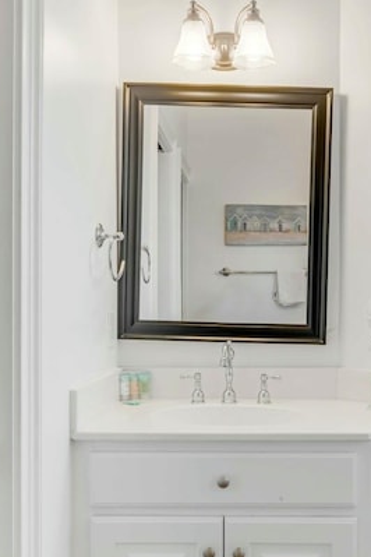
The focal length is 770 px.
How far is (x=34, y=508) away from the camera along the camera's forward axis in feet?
5.07

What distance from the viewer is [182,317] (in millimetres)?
2418

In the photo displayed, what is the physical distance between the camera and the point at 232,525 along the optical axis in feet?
6.08

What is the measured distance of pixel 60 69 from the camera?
1770mm

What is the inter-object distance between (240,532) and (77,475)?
0.42 meters

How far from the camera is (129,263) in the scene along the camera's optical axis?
2436mm

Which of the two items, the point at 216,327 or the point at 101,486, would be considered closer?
the point at 101,486

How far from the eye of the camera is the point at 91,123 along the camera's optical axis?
2.11 meters

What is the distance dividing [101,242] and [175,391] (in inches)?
21.7

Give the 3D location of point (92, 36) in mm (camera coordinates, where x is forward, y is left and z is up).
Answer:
(2140, 247, 651)

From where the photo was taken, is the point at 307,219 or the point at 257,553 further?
the point at 307,219

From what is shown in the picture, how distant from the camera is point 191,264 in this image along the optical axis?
242cm

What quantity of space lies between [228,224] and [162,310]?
1.11ft

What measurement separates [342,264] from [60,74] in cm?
108

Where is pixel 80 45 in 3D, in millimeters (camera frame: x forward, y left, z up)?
(1984, 260, 582)

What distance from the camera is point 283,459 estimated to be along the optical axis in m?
1.85

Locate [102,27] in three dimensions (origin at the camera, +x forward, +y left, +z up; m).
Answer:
(2.27, 0.23, 0.72)

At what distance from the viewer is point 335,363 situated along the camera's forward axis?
7.86 ft

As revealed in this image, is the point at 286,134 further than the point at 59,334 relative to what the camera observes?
Yes

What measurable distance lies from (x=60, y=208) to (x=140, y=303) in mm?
721

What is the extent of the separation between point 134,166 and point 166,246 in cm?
27
